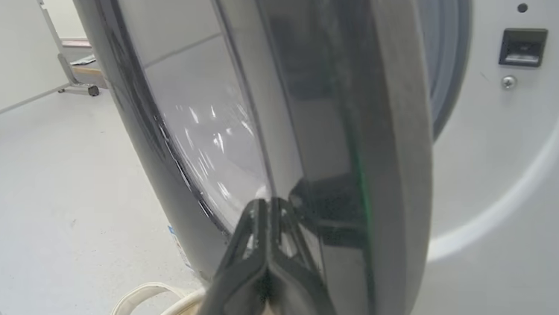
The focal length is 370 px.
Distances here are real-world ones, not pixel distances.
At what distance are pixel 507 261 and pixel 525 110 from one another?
11.7 cm

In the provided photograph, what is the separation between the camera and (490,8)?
0.712 feet

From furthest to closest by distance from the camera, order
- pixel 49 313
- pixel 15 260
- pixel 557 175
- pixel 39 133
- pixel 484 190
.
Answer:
pixel 39 133
pixel 15 260
pixel 49 313
pixel 484 190
pixel 557 175

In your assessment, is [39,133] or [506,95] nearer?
[506,95]

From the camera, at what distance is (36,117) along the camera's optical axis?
6.103ft

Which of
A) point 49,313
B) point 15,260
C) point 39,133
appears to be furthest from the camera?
point 39,133

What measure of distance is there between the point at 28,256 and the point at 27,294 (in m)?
0.15

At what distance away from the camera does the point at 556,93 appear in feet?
0.69

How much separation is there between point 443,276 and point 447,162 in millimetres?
106

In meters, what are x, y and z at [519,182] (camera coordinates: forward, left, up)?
(0.247, -0.159, -0.017)

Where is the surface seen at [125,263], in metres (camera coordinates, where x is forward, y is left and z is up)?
(0.834, 0.355, -0.245)

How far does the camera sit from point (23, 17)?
179.4 centimetres

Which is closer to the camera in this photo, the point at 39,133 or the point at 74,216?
the point at 74,216

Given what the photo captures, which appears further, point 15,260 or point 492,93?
point 15,260

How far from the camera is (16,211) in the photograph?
43.56 inches

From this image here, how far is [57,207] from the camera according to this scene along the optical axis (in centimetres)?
109.3

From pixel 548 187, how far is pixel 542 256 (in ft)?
0.19

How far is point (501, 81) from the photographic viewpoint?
234 millimetres

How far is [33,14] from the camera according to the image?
71.65 inches

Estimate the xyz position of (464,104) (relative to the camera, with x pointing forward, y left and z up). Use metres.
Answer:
(0.255, -0.126, 0.036)

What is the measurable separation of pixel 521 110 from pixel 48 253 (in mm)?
1040

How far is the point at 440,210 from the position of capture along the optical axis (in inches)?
12.28

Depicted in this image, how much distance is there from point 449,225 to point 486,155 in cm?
7.5
